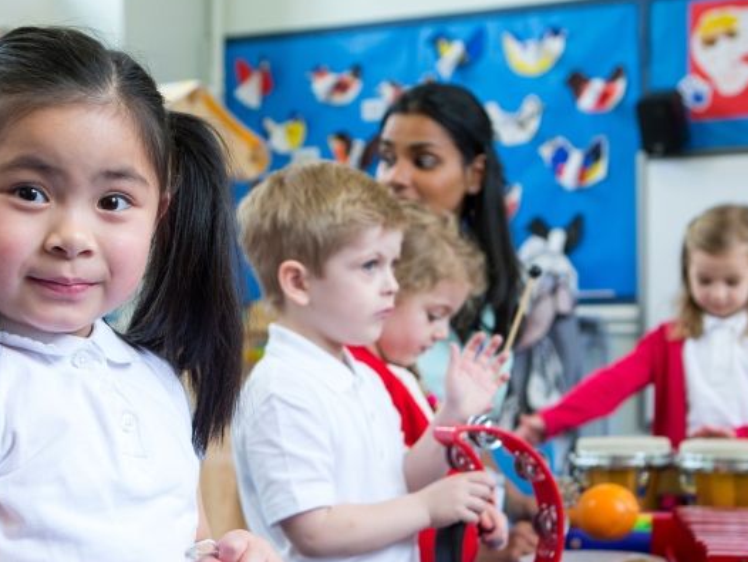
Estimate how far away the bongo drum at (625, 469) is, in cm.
216.2
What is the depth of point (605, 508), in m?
1.845
